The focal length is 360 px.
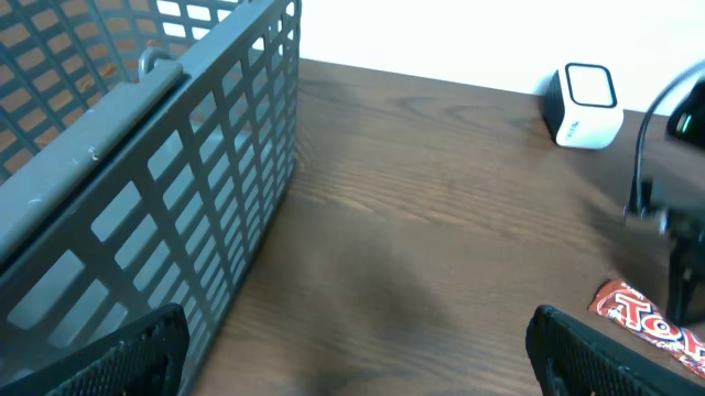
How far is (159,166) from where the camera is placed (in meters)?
0.177

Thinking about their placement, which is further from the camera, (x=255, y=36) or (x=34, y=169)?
(x=255, y=36)

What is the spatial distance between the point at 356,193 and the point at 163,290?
11.72 inches

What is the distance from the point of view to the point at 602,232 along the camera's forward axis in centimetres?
45.3

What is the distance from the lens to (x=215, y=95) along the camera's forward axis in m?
0.199

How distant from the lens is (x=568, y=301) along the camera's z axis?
39.0 centimetres

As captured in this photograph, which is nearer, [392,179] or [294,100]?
[294,100]

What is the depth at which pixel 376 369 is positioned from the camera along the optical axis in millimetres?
334

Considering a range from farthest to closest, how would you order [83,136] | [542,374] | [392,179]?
[392,179]
[83,136]
[542,374]

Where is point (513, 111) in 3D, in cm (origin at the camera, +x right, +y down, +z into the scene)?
(27.3, -15.0, 61.3)

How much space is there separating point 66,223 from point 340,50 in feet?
2.072

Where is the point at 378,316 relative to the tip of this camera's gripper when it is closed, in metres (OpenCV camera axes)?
(0.025, 0.087, 0.272)

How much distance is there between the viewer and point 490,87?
0.660m

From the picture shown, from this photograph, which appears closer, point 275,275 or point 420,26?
point 275,275

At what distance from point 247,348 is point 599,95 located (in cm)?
59.0

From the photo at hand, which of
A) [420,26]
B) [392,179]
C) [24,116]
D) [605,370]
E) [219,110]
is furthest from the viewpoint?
[420,26]

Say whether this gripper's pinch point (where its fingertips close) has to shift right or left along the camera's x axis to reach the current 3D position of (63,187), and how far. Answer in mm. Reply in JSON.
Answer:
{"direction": "left", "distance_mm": 84}

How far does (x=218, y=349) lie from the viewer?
337mm

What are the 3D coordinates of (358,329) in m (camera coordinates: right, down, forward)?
(0.003, 0.131, 0.358)

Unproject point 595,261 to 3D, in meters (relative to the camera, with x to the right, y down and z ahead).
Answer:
(0.289, 0.075, 0.426)

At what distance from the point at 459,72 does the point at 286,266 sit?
0.481 meters

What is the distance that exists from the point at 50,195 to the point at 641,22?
0.734m

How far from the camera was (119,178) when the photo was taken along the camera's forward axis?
12.8 centimetres

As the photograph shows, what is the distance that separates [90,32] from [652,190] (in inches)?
24.38

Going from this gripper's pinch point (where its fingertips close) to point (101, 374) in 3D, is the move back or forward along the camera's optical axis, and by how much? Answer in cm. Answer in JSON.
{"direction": "back", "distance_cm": 2.8}

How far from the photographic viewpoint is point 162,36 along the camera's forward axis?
1.334 ft

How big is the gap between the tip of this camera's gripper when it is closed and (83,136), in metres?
0.102
